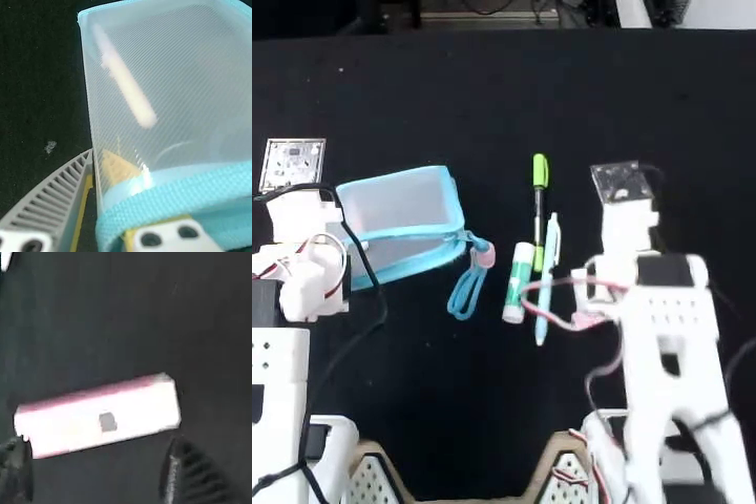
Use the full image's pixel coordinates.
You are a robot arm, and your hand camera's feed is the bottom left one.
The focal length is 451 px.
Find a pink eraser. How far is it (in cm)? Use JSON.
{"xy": [96, 415], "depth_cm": 15.7}
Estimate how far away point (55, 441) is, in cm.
15.9
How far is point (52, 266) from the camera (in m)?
0.164
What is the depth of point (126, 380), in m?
0.173
